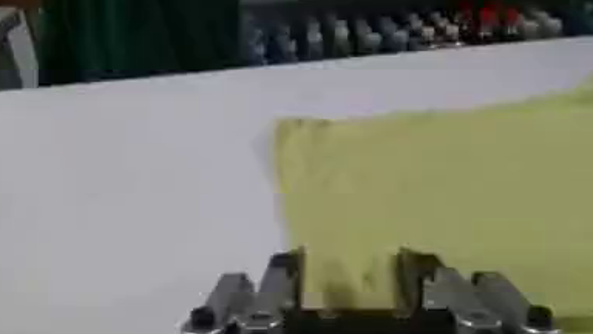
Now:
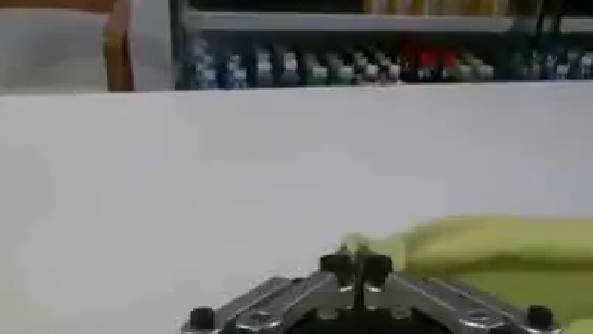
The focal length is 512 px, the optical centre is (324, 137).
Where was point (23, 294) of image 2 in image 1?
[45, 315]
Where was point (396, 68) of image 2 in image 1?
[454, 29]
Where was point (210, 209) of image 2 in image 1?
[250, 205]
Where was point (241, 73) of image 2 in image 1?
[291, 46]
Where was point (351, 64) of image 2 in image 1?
[405, 27]
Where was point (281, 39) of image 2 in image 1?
[332, 7]
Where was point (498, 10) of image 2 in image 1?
out of view
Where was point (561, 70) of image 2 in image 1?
out of view
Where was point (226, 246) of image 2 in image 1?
[267, 250]
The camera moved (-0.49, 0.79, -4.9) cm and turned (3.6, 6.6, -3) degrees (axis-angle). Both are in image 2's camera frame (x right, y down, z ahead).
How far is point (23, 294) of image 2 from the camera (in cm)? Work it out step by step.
In image 1: (45, 315)
Lens distortion: small
Without the rotation = (45, 315) rotated by (-3.6, -6.6, 3) degrees = (-56, 349)
Shift in x = -56 - 23 = -79 px
Pixels from centre = -56 - 324 = -380 px
Depth = (focal length * move right - pixels from centre * move ahead) / shift = (512 * (-0.49) - (-380) * (-4.9)) / (-79) = (-250.88 - 1862) / (-79) = -2112.88 / (-79) = 26.7 cm
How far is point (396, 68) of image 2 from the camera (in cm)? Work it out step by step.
In image 1: (454, 29)
Lens distortion: small
Without the rotation = (454, 29) rotated by (-3.6, -6.6, 3) degrees = (396, 69)
Shift in y = 69 - 68 = 1 px, too small to triangulate
Depth ≈ 141.1 cm
